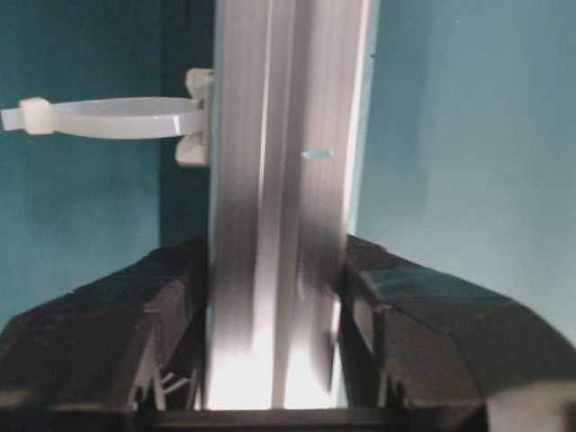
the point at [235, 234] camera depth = 11.9 centimetres
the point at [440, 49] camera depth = 16.5 centimetres
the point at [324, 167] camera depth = 11.8 centimetres
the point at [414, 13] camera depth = 16.2 centimetres
